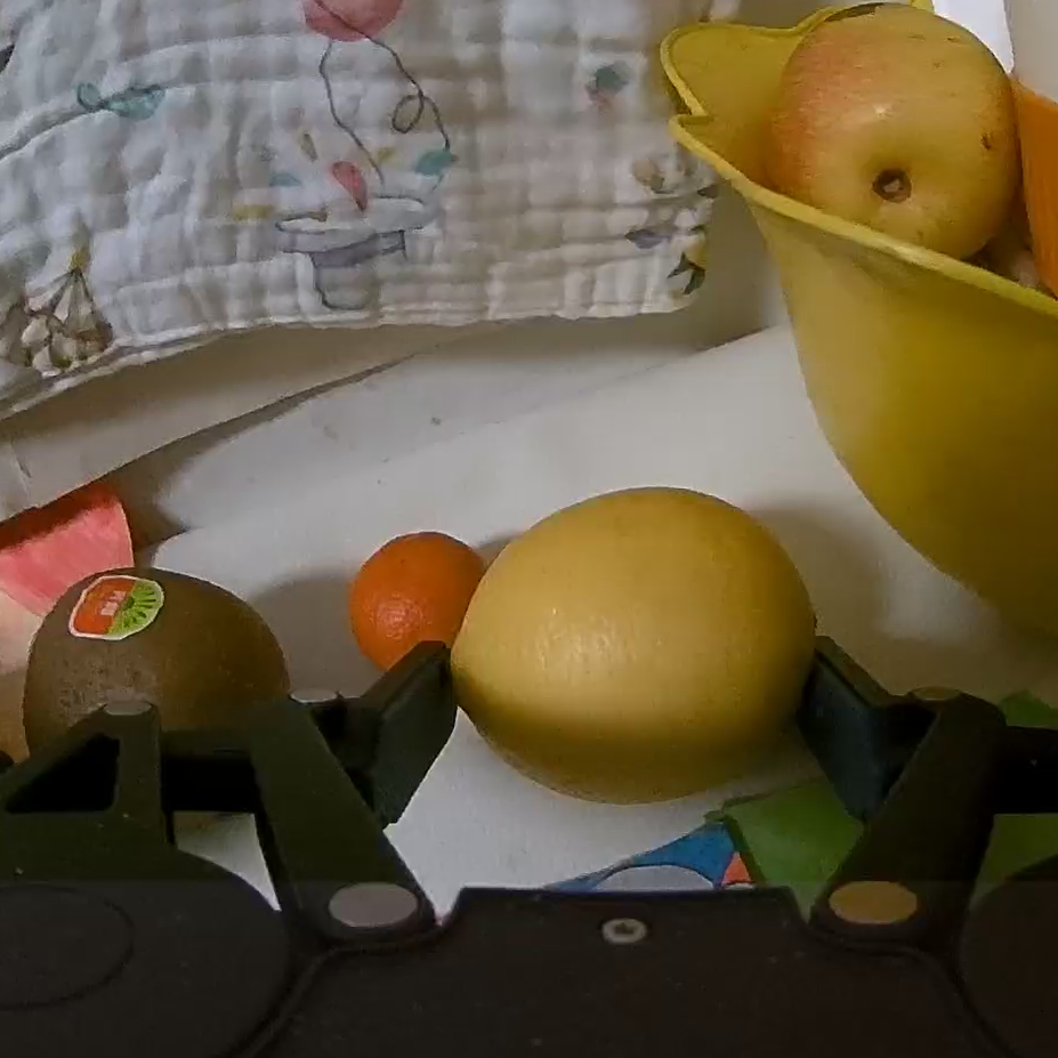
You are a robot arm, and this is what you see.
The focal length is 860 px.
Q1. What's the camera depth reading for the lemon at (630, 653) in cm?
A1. About 11.6 cm.

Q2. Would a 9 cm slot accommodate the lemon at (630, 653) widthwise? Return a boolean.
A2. True

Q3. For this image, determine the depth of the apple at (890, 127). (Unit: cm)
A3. 14.4 cm.

